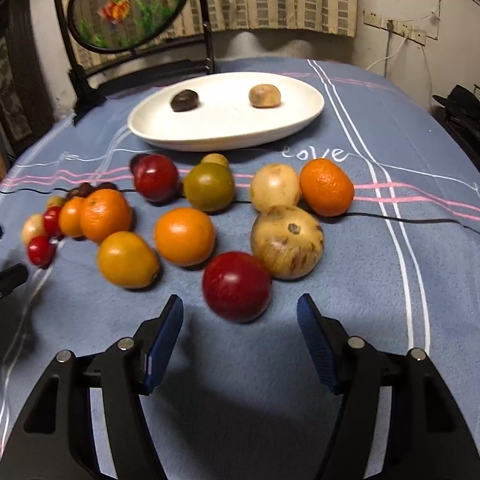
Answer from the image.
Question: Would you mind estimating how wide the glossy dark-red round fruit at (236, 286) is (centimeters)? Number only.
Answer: 3.6

